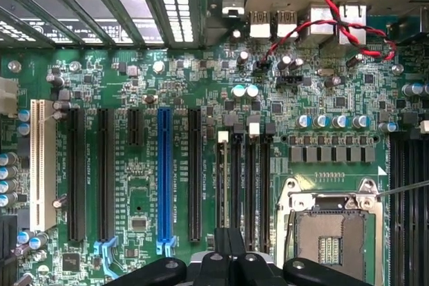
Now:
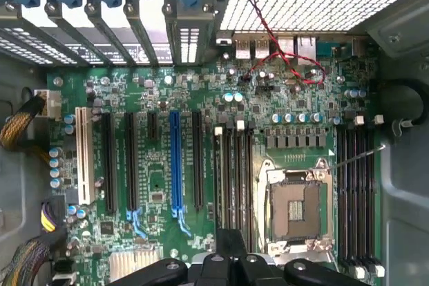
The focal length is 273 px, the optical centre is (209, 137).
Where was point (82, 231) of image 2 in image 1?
[38, 266]
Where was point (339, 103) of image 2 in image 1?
[394, 102]
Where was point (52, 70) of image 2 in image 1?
[8, 52]
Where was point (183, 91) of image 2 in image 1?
[178, 82]
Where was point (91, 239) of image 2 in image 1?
[50, 276]
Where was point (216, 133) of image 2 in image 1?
[220, 140]
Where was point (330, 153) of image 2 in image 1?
[380, 172]
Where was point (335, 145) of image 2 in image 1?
[387, 161]
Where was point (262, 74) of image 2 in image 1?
[286, 60]
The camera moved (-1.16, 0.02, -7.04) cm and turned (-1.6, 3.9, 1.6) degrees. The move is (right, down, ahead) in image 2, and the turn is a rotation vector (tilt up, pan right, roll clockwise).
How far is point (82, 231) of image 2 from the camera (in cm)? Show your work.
Same point in image 1: (38, 266)
Lens distortion: small
Without the rotation = (38, 266) rotated by (1.6, -3.9, -1.6) degrees = (17, 268)
Shift in x = 17 - 82 = -65 px
Pixels from centre = 17 - 209 = -192 px
Depth = (focal length * move right - pixels from centre * move ahead) / shift = (273 * (-1.16) - (-192) * (-7.04)) / (-65) = (-316.68 - 1351.68) / (-65) = -1668.36 / (-65) = 25.7 cm
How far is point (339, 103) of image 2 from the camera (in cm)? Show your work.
Same point in image 1: (394, 102)
Lens distortion: small
Without the rotation = (394, 102) rotated by (1.6, -3.9, -1.6) degrees = (368, 91)
Shift in x = 368 - 339 = 29 px
Pixels from centre = 368 - 209 = 159 px
Depth = (focal length * move right - pixels from centre * move ahead) / shift = (273 * (-1.16) - 159 * (-7.04)) / 29 = (-316.68 - (-1119.36)) / 29 = 802.68 / 29 = 27.7 cm
